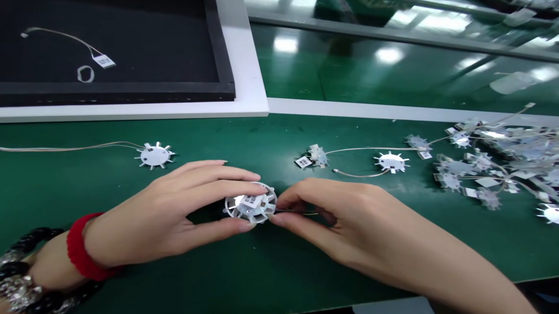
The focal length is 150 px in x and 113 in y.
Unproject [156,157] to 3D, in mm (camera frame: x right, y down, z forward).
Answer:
(-142, 0, 157)

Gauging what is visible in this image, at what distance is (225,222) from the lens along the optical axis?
0.381 ft

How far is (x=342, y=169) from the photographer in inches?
8.90

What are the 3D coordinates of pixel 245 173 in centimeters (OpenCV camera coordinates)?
(-3.3, 2.1, 14.1)

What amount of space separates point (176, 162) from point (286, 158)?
140 millimetres

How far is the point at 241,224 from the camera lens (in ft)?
0.388

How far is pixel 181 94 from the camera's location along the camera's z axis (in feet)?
0.549

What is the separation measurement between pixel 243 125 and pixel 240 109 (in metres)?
0.029

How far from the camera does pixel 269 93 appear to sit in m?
1.963

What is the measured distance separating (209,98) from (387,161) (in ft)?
0.881

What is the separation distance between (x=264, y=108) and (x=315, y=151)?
0.106 meters

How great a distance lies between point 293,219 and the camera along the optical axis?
0.126 meters

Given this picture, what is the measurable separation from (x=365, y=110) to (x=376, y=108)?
0.025 metres

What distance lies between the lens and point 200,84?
0.168 m

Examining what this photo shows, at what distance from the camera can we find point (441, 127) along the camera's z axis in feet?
1.039

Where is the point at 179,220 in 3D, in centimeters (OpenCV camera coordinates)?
(-6.7, 5.6, 9.4)

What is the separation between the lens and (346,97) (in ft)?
3.633
